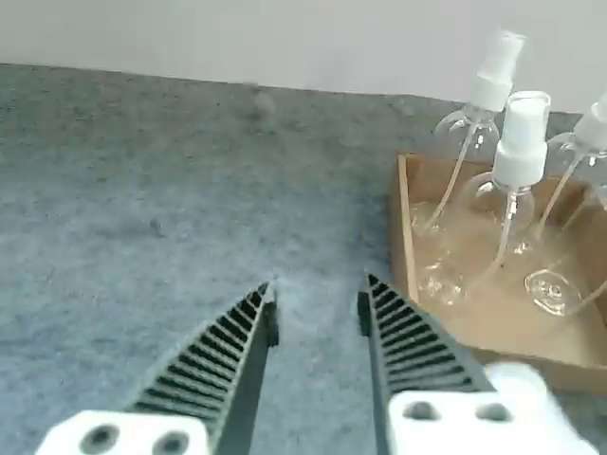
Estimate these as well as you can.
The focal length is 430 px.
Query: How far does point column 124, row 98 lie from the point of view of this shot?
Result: ~15.8 in
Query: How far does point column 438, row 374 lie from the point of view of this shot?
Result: ~3.5 in
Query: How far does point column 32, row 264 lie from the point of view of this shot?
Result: ~10.9 in
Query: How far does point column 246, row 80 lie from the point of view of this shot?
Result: ~17.1 in
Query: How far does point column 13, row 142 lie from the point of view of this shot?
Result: ~13.7 in
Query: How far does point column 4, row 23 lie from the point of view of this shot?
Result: ~15.6 in
